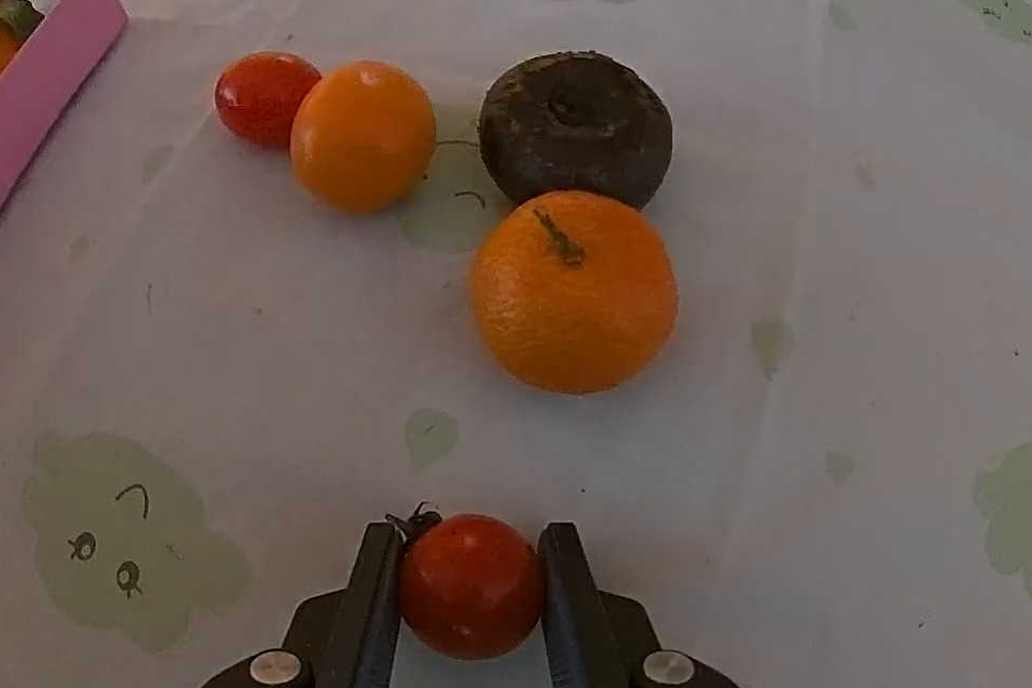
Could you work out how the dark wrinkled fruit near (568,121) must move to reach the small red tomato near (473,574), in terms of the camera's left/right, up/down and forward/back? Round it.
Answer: 0.02 meters left, 0.09 meters down, 0.03 meters back
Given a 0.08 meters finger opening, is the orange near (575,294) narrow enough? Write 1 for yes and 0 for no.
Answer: 1
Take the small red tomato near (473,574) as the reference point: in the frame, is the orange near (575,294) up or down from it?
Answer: up
